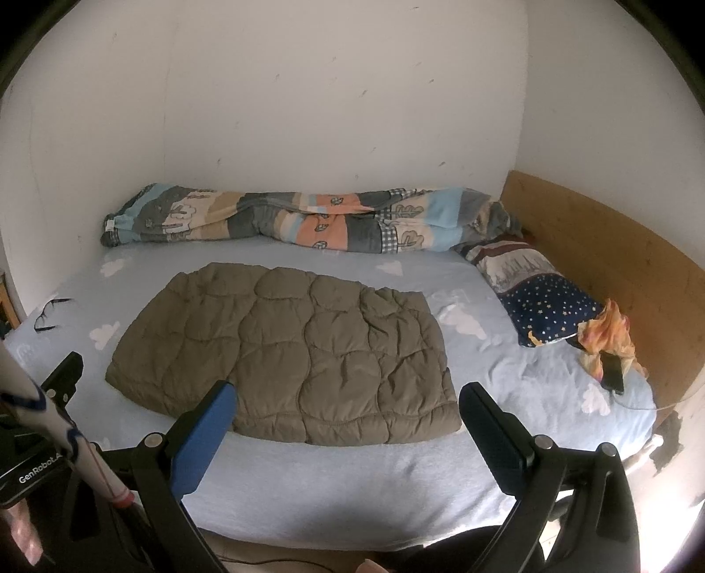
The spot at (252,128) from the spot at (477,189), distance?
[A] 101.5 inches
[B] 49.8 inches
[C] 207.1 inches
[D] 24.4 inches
B
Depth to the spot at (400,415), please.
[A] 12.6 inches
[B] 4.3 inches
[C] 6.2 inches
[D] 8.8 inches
A
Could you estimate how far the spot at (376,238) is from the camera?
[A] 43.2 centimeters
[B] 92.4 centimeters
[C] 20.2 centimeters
B
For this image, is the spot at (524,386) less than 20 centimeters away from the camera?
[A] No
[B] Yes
A
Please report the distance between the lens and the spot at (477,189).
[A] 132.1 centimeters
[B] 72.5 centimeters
A
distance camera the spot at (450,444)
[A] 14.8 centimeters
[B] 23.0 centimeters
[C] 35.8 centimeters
C
